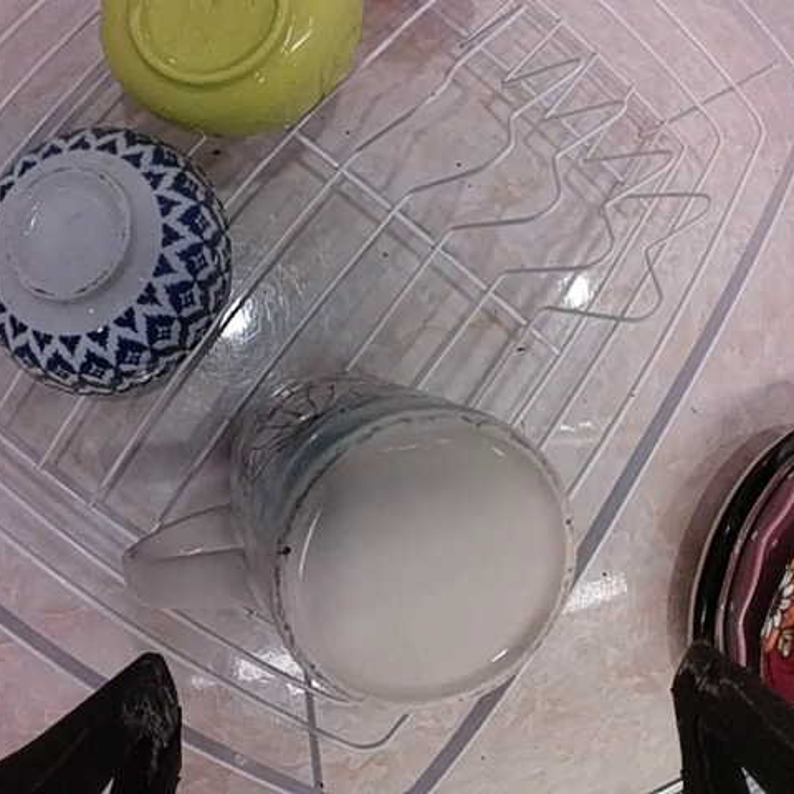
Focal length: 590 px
**Question:** How far ahead along the tool axis is the blue-and-white patterned bowl at pixel <105, 243> from the TCP in centimetres?
**Answer:** 11.9 cm

**Question:** How far forward, along the gripper's axis, is the lime green bowl at pixel <222, 66> from the tips of the jaws in centimetres?
**Answer:** 14.8 cm

**Question:** In the photo, does the blue-and-white patterned bowl at pixel <105, 243> appear to the left of the hand?
**Answer:** yes

**Question:** How far to the side of the end effector does the lime green bowl at pixel <222, 66> lie in centimetres?
**Answer:** left: 6.9 cm

**Question:** Looking at the wrist camera feed, what's the up/down separation between the blue-and-white patterned bowl at pixel <105, 243> and the gripper's pointing line in centimetres?
**Answer:** up: 5.7 cm

